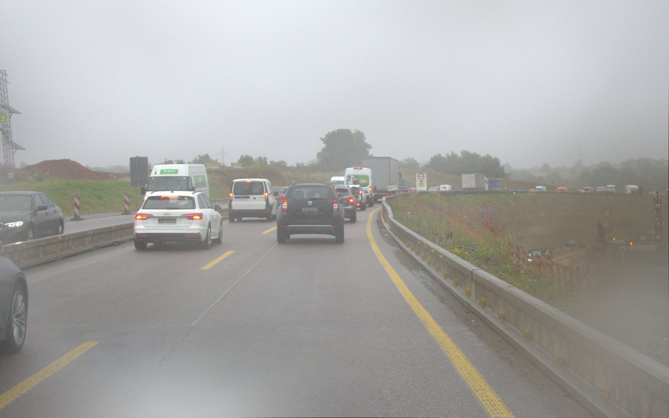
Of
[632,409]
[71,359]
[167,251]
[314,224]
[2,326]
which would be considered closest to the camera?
[632,409]

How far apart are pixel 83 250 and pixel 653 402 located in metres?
21.0

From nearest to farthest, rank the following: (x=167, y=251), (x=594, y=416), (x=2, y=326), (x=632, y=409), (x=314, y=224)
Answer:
(x=632, y=409) → (x=594, y=416) → (x=2, y=326) → (x=167, y=251) → (x=314, y=224)

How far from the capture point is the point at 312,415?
8.05 metres

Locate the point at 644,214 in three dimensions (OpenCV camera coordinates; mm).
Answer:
(1948, 57, 7448)

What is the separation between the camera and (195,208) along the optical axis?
27.7 meters

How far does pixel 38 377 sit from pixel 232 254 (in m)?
16.8

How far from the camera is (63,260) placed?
80.3 feet

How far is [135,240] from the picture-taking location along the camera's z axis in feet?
107

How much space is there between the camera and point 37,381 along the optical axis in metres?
9.45

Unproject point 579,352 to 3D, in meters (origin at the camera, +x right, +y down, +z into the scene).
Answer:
(1.60, 0.95, 7.75)

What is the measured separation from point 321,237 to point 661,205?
23801 millimetres

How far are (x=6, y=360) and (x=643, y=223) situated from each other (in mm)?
5627

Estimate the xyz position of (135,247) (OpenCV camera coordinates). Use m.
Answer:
(-4.57, 0.98, 27.69)

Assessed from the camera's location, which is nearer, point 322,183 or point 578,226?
point 578,226

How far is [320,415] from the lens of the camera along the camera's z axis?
8.03 m

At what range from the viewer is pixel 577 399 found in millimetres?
8653

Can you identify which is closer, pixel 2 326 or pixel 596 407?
pixel 596 407

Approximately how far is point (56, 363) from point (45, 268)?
41.3 feet

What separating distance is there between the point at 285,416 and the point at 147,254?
65.0 ft

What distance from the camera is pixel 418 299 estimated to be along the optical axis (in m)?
16.1

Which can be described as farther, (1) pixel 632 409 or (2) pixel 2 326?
(2) pixel 2 326

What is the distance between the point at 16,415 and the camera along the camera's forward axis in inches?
310
